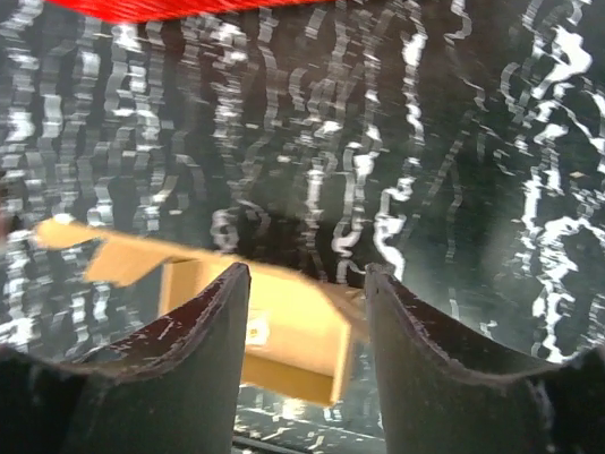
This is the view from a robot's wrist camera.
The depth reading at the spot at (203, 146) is 47 centimetres.
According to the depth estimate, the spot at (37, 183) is 55 centimetres from the camera.
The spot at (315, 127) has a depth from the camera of 42 centimetres.
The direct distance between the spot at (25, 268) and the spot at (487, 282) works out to 54 centimetres.
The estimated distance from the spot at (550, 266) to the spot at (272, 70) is 31 centimetres.
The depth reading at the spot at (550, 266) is 36 centimetres.
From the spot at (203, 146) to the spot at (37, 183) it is 24 centimetres.
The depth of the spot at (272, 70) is 44 centimetres.
